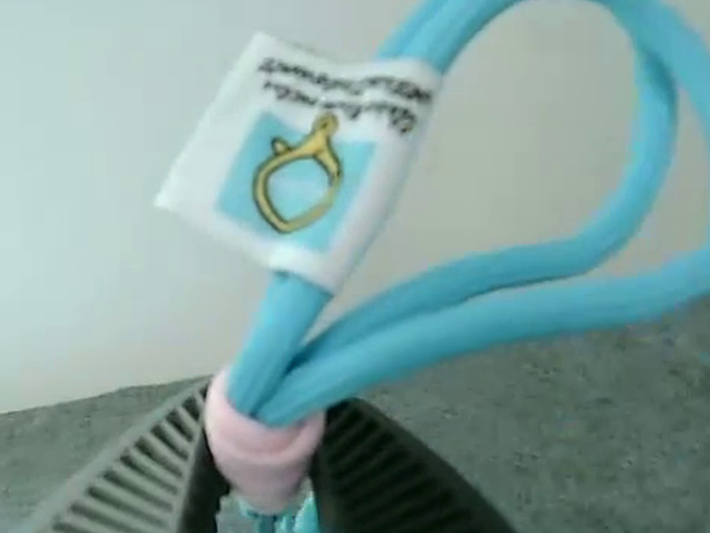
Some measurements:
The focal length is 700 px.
1. Along the viewing direction, how far away is the white tag seen at column 294, row 159?
(A) 2.1 inches
(B) 3.5 inches
(C) 1.3 inches
(D) 0.8 inches
B
2. Which is closer: the pink bead seen at column 263, row 468, the surface at column 192, row 14?
(A) the surface at column 192, row 14
(B) the pink bead seen at column 263, row 468
B
3. Work out how far the white tag seen at column 294, row 159 is from the pink bead seen at column 263, row 468.
(A) 1.8 inches
(B) 4.8 inches
(C) 3.0 inches
(D) 7.7 inches
A
4. What distance is the surface at column 493, row 113 from the camera at?
(A) 18.4 inches
(B) 39.3 inches
(C) 83.8 inches
A
5. Can you tell me which is farther away, the surface at column 114, row 407 or the surface at column 124, row 48?
(A) the surface at column 124, row 48
(B) the surface at column 114, row 407
B
